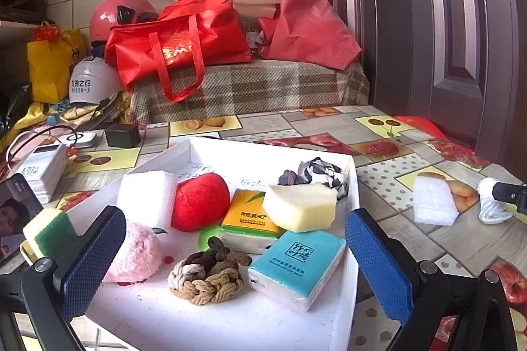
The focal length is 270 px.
Using the white rectangular foam block at <146, 195> as the baseline, is the shallow white cardboard tray at <251, 346> closer to the camera or farther from it? -> closer
How must the shallow white cardboard tray at <251, 346> translate in the camera frame (left/right, up/down, forward/back) to arrive where the red plush ball at <201, 201> is? Use cm. Roughly is fine. Use signs: + is right and up and forward. -> (-4, +8, +9)
In the picture, would the white rectangular foam block at <146, 195> be moved right or left to get to the shallow white cardboard tray at <251, 346>? -> right
left or right: which way does the shallow white cardboard tray at <251, 346> go to reach the pink fluffy cloth at <136, 261>? -> left
Looking at the gripper camera image, is the red plush ball wider than 9 centimetres? -> Nope
For the pink fluffy cloth at <136, 261> to reach the white rectangular foam block at <146, 195>, which vertical direction in the image does it need to move? -> up
